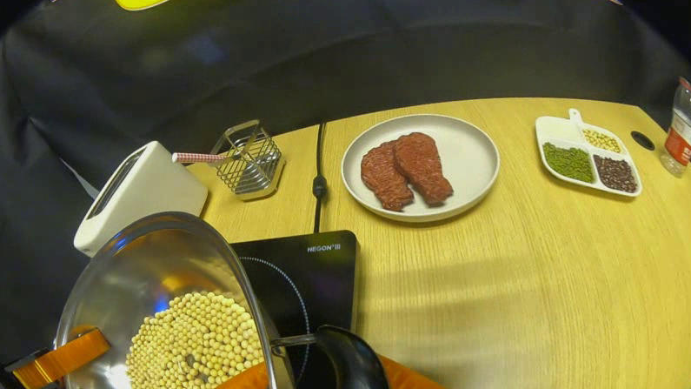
The pot at pixel x=153, y=288 lies at roughly 18 cm from the camera.
The scene depth at the wooden table at pixel x=535, y=297 is 20 cm.
The camera sees the cooktop at pixel x=314, y=271 at a depth of 24 cm.
